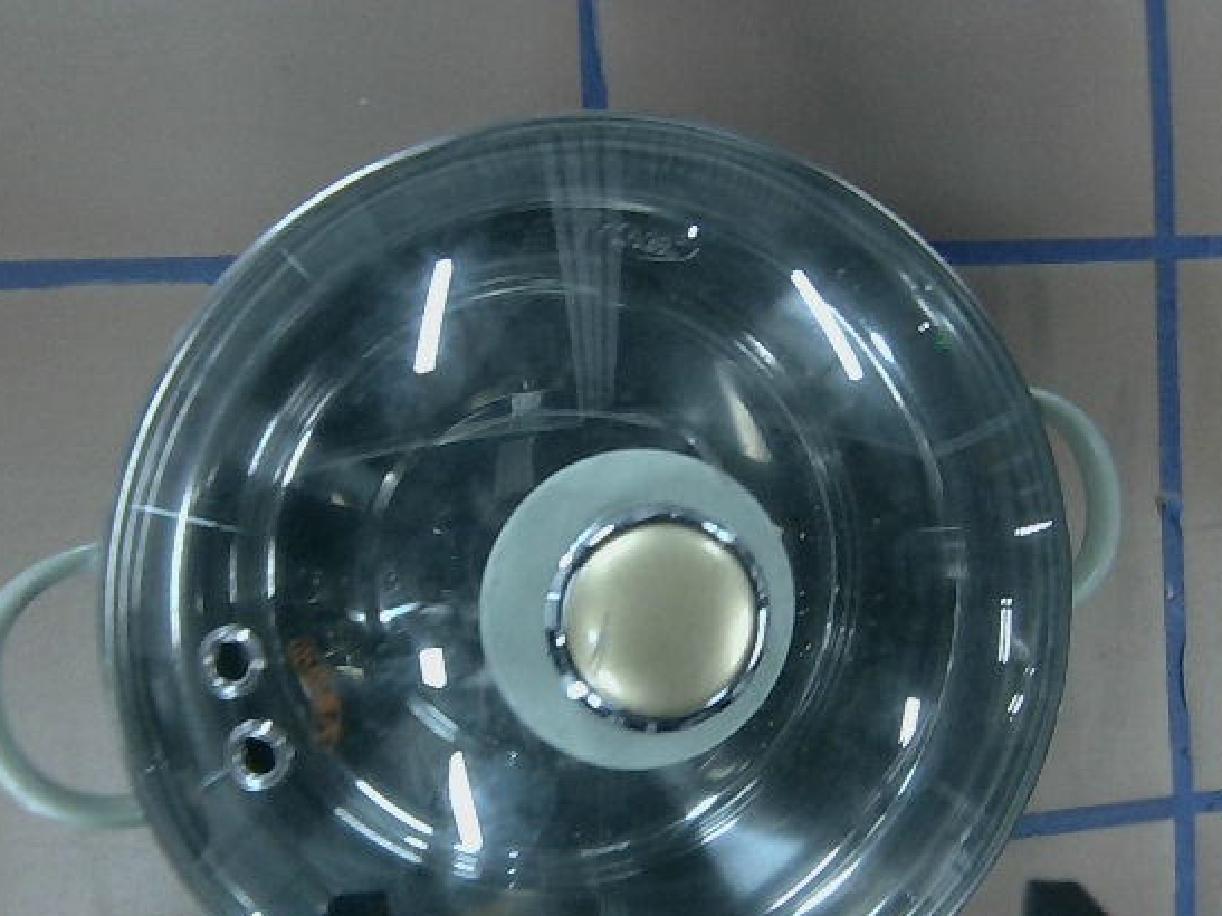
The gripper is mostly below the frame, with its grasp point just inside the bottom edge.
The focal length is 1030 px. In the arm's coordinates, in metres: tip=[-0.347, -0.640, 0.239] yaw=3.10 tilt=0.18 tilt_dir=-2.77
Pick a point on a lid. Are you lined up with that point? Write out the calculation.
Lid: at (590, 568)
Where the gripper would land: (549, 670)
Offset right in the image: about -0.010 m (measured parallel to the ground, though from here the point appears right of the landing spot)
Offset up in the image: about 0.052 m
Image right, in the arm's axes = (cos(yaw), sin(yaw)) = (cos(3.10), sin(3.10)) = (-0.999, 0.042)
Image up, in the arm's axes = (-sin(yaw), cos(yaw)) = (-0.042, -0.999)
Move = offset right * image right + offset up * image up = -0.010 * (-0.999, 0.042) + 0.052 * (-0.042, -0.999) = (0.008, -0.052) m
Goal = tip + move = (-0.347, -0.640) + (0.008, -0.052) = (-0.339, -0.692) m
Length of the move = sqrt(0.008^2 + (-0.052)^2) = 0.053 m
Lined up (within 0.02 m)? 0.053 >= 0.02, so no
